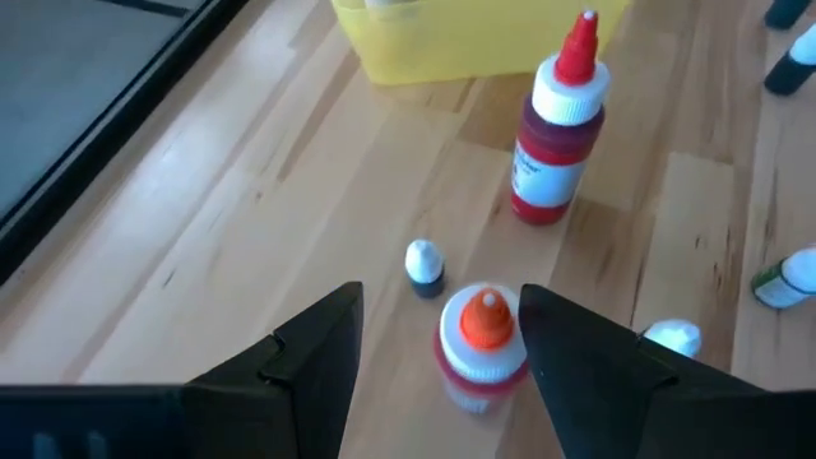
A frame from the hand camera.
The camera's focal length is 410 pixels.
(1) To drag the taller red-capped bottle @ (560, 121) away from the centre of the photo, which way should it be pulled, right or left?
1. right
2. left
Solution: 1. right
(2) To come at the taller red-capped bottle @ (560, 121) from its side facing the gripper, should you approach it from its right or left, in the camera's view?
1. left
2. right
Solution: 1. left
